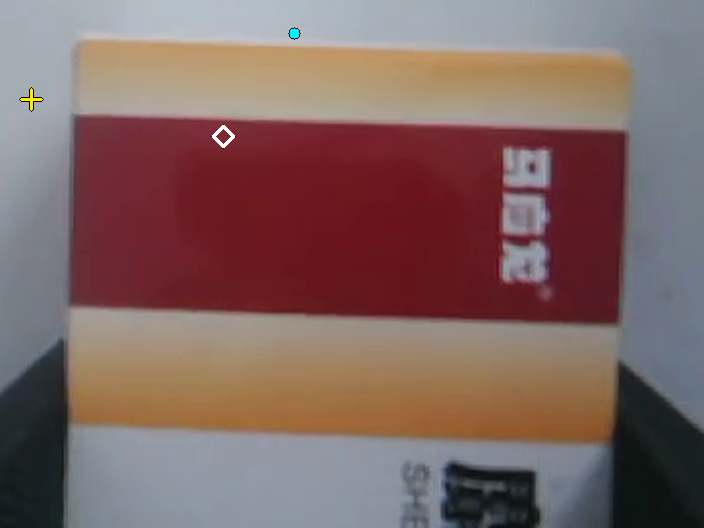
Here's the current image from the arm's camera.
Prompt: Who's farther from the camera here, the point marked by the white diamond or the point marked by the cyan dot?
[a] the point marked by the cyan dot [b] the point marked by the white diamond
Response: a

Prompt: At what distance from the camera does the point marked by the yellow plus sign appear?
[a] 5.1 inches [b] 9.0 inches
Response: a

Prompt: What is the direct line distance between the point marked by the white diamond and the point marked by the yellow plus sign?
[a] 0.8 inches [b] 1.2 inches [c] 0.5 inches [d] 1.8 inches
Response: d

